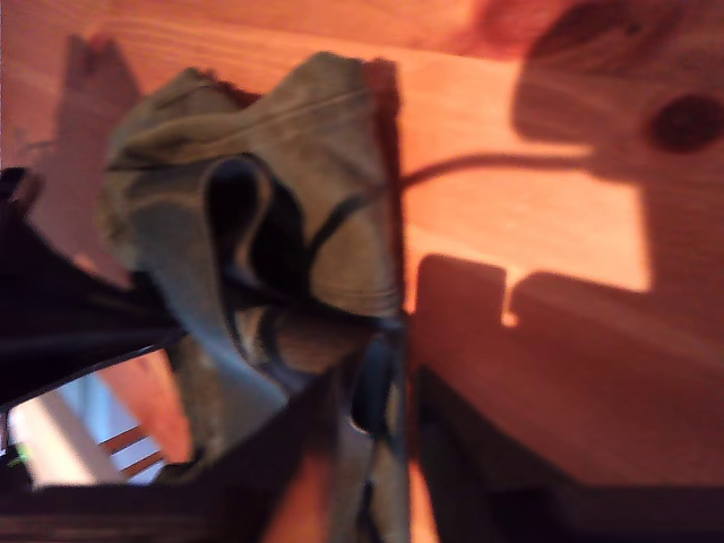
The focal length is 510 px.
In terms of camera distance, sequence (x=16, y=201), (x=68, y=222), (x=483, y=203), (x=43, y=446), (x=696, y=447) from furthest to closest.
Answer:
(x=43, y=446)
(x=68, y=222)
(x=16, y=201)
(x=483, y=203)
(x=696, y=447)

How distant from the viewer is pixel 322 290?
16.4cm

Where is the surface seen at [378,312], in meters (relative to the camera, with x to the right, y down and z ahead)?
(0.003, 0.012, 0.153)

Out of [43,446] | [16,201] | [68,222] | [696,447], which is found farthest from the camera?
[43,446]

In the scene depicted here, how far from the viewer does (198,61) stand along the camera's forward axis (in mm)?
216

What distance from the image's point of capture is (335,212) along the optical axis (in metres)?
0.152

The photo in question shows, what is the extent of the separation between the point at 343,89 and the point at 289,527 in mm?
110

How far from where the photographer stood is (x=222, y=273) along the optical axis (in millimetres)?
166

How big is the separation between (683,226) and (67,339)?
0.213m

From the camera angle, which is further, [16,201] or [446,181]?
[16,201]

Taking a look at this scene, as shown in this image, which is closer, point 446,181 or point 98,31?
point 446,181

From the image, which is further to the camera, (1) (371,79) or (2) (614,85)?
(1) (371,79)

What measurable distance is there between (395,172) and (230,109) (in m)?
0.066

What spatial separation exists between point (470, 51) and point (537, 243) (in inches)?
2.06

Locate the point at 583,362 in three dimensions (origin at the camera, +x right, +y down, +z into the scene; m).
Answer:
(0.051, 0.022, 0.123)

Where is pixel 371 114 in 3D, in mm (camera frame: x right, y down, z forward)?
(1, -44, 145)

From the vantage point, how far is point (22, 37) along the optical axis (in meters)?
0.358

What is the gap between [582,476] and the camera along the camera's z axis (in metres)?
0.128

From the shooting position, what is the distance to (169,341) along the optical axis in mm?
233

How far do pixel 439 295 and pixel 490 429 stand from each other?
0.189 ft

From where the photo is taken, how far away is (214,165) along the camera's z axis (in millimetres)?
159

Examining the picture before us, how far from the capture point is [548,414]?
0.132 meters

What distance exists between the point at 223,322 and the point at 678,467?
13.0 cm
